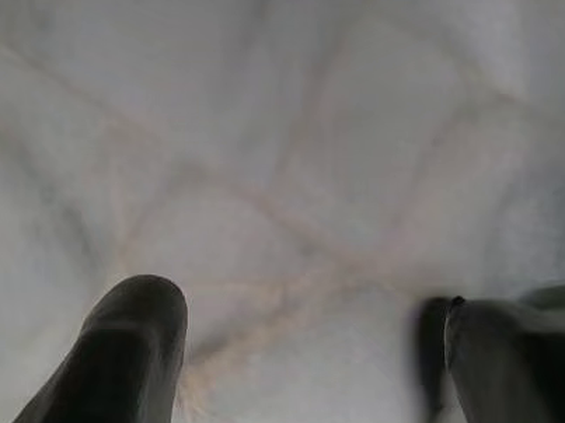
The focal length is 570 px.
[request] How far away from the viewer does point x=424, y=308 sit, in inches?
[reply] 25.4 inches
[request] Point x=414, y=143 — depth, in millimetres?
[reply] 664 millimetres
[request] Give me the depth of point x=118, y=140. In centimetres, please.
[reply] 69.0 centimetres
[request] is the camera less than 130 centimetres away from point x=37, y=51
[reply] yes
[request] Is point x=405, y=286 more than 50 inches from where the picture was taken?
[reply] no
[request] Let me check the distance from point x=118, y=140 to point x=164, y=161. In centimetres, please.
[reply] 6.3 centimetres
